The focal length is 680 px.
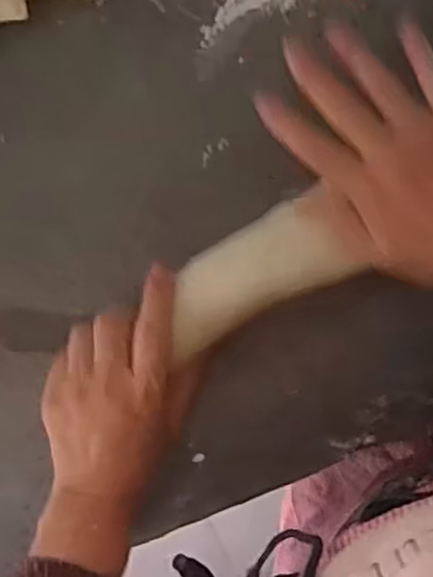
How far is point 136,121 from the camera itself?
50.1 centimetres

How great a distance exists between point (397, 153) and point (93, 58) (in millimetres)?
229

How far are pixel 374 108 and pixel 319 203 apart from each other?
6.8 centimetres

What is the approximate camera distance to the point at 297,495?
0.748 m

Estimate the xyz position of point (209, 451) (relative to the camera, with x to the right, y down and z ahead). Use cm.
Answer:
(-0.5, 12.8, 53.7)

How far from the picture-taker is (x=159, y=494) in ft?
1.789

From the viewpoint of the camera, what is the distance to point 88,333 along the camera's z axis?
0.472 metres

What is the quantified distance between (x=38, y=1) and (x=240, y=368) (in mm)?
298

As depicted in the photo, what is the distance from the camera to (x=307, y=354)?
0.504 m

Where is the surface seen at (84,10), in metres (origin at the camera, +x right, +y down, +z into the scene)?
(-0.091, -0.196, 0.490)

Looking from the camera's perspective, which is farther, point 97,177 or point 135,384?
point 97,177

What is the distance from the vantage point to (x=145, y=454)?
46.7cm

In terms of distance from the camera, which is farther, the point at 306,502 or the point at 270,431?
the point at 306,502

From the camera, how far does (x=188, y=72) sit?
0.490 metres

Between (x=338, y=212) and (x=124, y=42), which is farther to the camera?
(x=124, y=42)

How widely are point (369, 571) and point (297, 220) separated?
228 mm

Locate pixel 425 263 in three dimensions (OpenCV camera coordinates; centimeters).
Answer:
(13.1, -1.5, 41.6)

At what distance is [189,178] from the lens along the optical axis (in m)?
0.504

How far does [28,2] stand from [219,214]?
0.196 meters

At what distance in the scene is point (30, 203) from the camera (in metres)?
0.521

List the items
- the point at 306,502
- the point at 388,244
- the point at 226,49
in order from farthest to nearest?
the point at 306,502 → the point at 226,49 → the point at 388,244

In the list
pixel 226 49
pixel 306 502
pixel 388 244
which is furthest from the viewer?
pixel 306 502

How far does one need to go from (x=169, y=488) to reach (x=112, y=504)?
0.302 ft
